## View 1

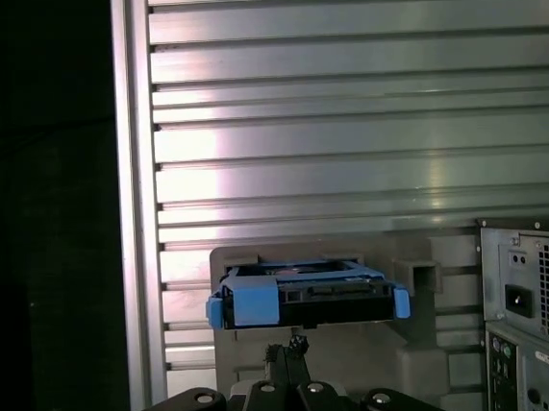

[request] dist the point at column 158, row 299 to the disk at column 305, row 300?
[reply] 0.202 m
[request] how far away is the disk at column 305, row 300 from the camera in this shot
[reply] 0.223 m
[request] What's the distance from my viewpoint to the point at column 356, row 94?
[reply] 0.384 m
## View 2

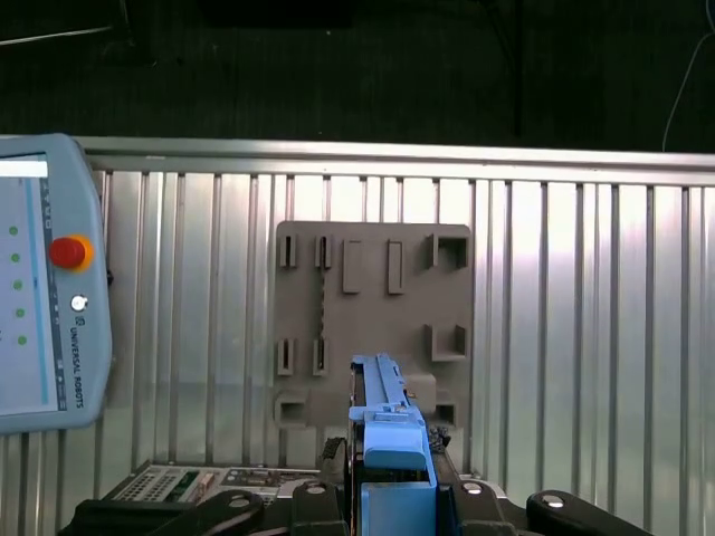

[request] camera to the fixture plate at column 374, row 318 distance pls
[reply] 0.467 m
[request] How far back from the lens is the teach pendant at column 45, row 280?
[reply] 0.436 m
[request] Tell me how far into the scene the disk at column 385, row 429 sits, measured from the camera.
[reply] 0.133 m
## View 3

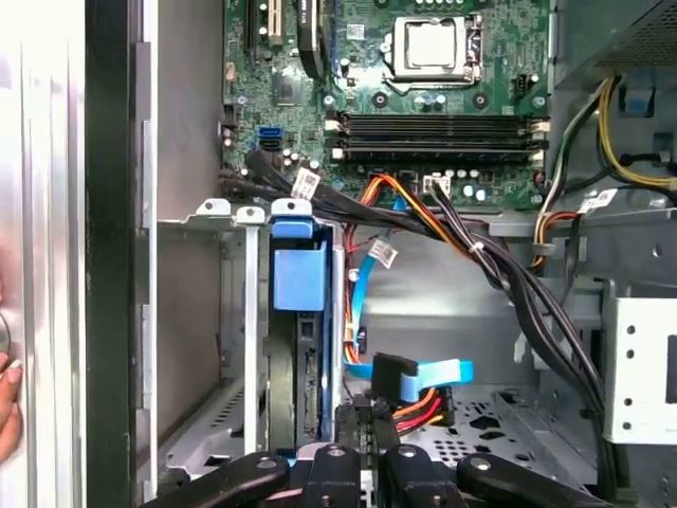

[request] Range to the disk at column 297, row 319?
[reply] 0.187 m
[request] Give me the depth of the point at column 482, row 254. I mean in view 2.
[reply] 0.481 m
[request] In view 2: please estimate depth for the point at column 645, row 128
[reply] 1.305 m
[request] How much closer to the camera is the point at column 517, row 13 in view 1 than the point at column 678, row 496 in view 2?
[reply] 0.086 m
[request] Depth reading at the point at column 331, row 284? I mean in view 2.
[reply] 0.466 m
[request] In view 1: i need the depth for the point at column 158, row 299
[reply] 0.370 m
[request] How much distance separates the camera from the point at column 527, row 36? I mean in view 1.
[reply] 0.391 m
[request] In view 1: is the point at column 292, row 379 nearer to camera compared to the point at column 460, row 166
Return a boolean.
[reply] True
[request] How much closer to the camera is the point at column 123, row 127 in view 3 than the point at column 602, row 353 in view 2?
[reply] 0.315 m
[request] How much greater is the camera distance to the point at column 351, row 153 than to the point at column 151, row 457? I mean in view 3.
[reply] 0.121 m
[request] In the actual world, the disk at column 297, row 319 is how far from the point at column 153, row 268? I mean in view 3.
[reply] 0.064 m
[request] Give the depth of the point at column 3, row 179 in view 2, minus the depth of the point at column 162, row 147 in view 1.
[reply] 0.062 m
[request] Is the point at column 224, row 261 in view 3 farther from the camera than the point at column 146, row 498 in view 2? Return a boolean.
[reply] False
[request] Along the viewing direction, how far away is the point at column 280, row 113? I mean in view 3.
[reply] 0.318 m
